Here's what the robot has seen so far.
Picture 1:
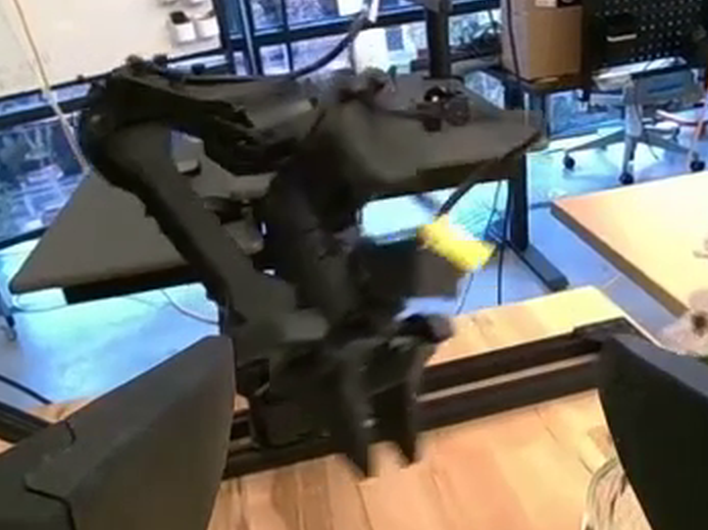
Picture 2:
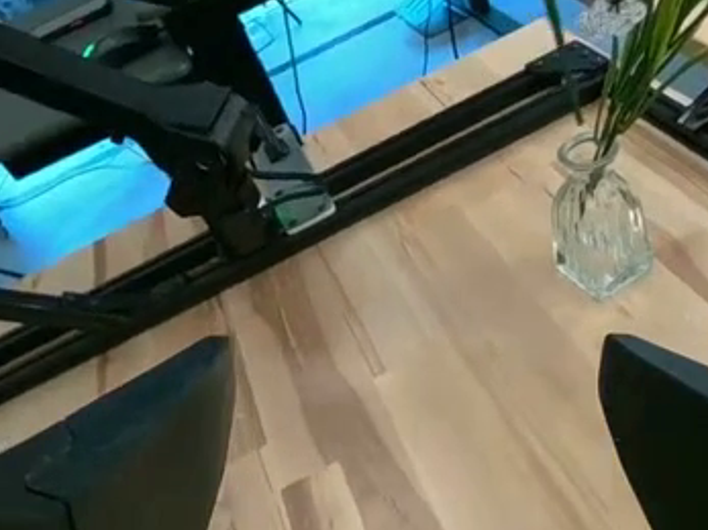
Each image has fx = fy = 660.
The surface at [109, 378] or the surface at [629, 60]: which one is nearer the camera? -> The surface at [629, 60].
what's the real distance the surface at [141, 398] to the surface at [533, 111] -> 2.0 ft.
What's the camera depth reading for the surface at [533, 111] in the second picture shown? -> 2.1 ft.
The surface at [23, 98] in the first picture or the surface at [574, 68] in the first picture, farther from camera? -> The surface at [23, 98] in the first picture.
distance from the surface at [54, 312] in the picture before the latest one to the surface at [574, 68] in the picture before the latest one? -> 7.4 ft.
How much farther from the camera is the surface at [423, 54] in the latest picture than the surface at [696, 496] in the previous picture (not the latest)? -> 7.9 ft.
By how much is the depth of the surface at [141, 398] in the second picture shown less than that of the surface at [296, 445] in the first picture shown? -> 1.8 ft.
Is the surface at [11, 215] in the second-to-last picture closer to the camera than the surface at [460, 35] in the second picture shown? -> No.
